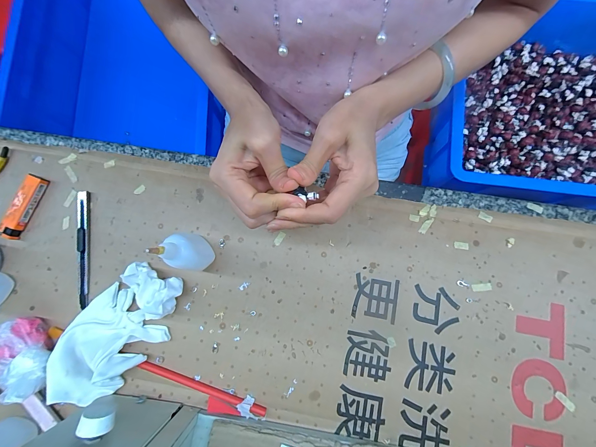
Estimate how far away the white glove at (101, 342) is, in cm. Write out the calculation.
Endpoints: (46, 403), (140, 311)
True size ≈ 14.4 cm
Size in pixels = √((140 - 46)² + (403 - 311)²) = 132 px
Focal length ≈ 260 px
Distance from the camera = focal length · true size / size in pixels = 260 · 14.4 / 132 = 28.4 cm
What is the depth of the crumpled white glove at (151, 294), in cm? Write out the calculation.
Endpoints: (119, 277), (176, 303)
True size ≈ 6.9 cm
Size in pixels = √((176 - 119)² + (303 - 277)²) = 63 px
Distance from the camera = focal length · true size / size in pixels = 260 · 6.9 / 63 = 28.5 cm
